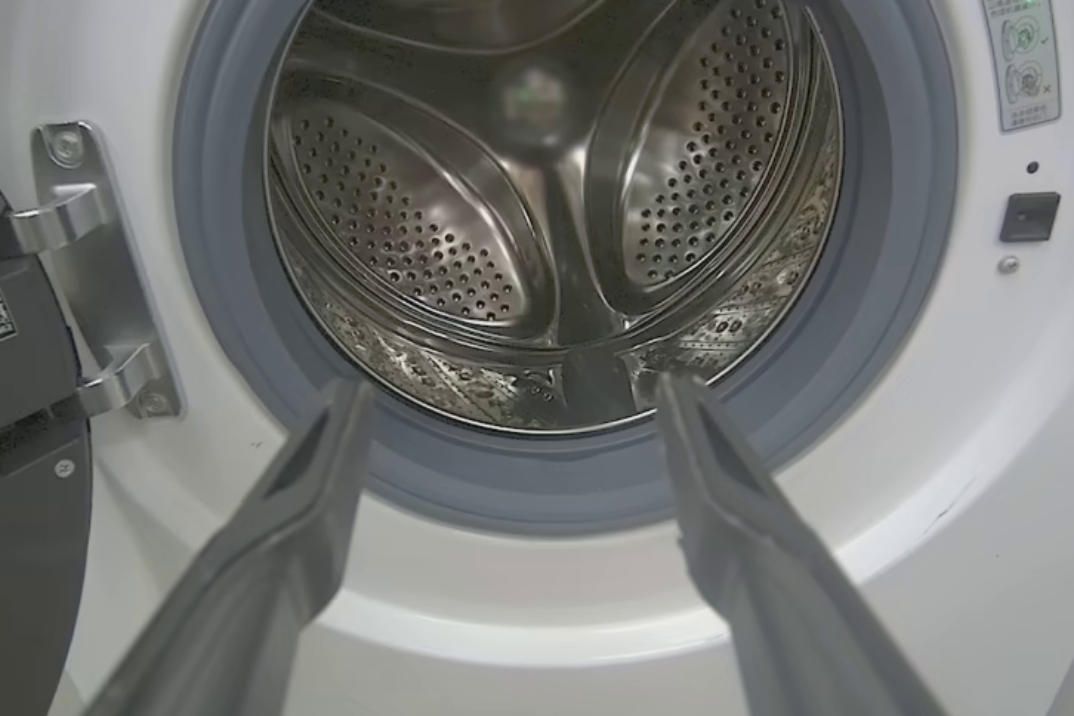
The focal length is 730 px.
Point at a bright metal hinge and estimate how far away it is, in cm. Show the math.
Pixel: (70, 230)
Endpoints: (31, 149), (112, 410)
Apparent size = sqrt((112 - 31)**2 + (410 - 149)**2) = 273 px
True size ~ 11.7 cm
Depth = focal length * true size / apparent size = 730 * 11.7 / 273 = 31.3 cm
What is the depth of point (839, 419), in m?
0.373
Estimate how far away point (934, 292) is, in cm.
34.5
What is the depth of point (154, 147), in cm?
30.9
